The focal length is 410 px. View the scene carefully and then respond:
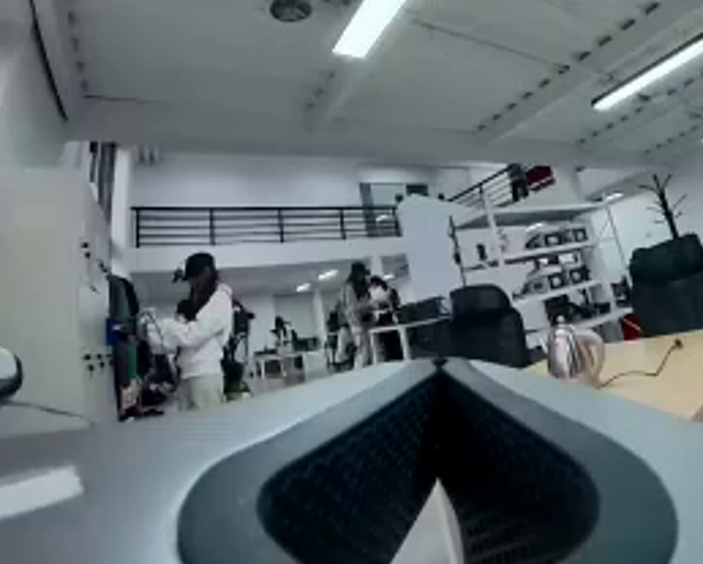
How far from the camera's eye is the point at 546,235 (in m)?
2.675

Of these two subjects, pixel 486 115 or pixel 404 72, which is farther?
pixel 486 115

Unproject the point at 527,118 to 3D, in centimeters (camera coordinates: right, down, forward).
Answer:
(113.3, -105.0, 237.0)

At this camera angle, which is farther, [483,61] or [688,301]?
[483,61]

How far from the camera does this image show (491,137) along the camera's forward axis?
8.852ft

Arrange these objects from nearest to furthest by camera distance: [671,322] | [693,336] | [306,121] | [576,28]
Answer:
1. [693,336]
2. [671,322]
3. [576,28]
4. [306,121]

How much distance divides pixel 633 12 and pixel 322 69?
65.38 inches

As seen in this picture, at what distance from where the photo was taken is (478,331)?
127.4 cm

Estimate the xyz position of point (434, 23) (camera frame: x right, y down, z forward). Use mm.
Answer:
(333, -1147, 1572)

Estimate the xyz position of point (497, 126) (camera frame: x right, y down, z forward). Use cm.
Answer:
(100.6, -107.6, 261.6)

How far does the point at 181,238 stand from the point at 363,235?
7.211ft

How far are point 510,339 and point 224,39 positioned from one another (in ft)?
5.438

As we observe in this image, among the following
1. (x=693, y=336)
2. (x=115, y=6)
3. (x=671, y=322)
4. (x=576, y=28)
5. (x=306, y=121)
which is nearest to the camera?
(x=693, y=336)

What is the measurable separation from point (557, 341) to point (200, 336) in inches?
49.99

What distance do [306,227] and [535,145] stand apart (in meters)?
2.686

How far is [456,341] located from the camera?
124.8 centimetres

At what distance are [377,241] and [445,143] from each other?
2.135m

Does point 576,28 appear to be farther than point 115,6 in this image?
Yes

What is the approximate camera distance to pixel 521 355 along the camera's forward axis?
129.6 centimetres

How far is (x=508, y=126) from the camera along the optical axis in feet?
8.293

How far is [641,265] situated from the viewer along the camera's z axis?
3.580 ft

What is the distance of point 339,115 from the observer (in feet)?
7.808

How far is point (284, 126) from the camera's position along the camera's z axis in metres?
2.299
